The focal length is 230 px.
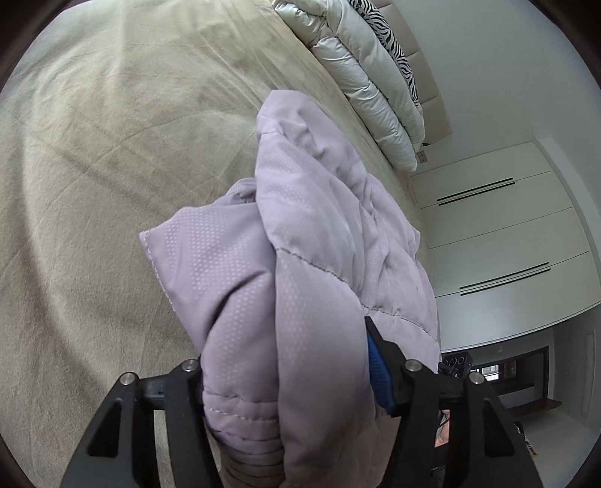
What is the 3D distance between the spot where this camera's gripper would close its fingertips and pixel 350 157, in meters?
0.112

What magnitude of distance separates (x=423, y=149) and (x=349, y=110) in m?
1.792

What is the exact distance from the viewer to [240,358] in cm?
6.5

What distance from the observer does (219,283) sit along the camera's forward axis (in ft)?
0.223

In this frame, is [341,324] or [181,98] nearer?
[341,324]

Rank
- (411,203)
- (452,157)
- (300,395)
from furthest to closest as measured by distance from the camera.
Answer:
(452,157)
(411,203)
(300,395)

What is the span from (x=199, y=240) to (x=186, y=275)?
0.041ft

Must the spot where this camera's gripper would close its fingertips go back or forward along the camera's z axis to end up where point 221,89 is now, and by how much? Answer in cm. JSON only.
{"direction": "forward", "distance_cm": 2.1}

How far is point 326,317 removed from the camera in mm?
75

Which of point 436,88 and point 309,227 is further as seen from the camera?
point 436,88

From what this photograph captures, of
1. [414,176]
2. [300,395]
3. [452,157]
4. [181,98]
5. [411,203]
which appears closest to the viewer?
[300,395]

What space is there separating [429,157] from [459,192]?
0.489m

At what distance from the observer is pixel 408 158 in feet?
2.860

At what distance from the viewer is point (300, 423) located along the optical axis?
6.4 cm

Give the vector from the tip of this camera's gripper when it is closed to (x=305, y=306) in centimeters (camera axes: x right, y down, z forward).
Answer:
(0.1, -2.0, -6.0)

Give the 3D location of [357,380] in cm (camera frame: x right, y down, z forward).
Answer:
(2.2, 4.8, 8.0)

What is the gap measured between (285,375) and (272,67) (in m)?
0.380

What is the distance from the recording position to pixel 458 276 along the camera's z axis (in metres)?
1.653

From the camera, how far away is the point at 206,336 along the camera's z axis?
0.069m

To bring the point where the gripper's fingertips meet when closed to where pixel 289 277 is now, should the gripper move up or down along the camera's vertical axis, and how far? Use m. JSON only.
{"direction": "up", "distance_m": 0.029}

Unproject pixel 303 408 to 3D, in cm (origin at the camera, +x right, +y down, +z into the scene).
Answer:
(0.1, 5.0, 6.5)

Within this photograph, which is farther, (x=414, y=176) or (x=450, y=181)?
(x=414, y=176)

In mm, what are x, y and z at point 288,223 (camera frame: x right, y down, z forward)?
(-4, -12, 78)

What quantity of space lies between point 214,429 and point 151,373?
45 mm

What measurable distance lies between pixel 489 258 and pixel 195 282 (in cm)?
217.6

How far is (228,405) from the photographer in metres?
0.061

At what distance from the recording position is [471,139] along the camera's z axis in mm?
1616
